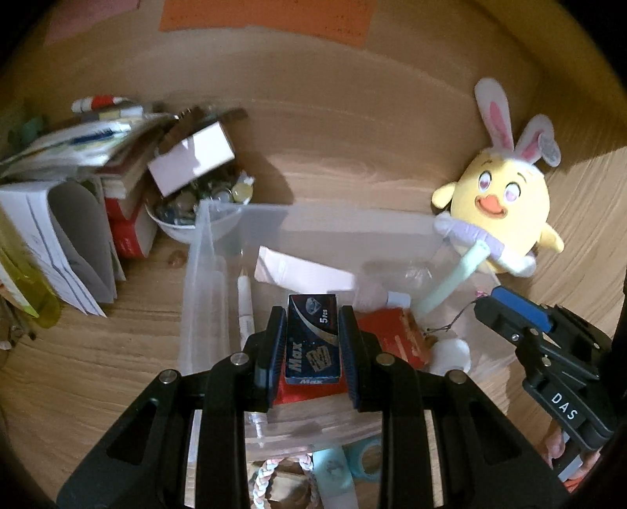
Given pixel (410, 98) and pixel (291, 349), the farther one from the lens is pixel (410, 98).
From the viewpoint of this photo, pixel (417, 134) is 0.27 metres away.
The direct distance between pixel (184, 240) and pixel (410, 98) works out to 0.29 metres.
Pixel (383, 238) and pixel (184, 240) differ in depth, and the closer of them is pixel (184, 240).
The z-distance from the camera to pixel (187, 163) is 0.17 metres.
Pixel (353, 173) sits 0.30 metres from the camera.
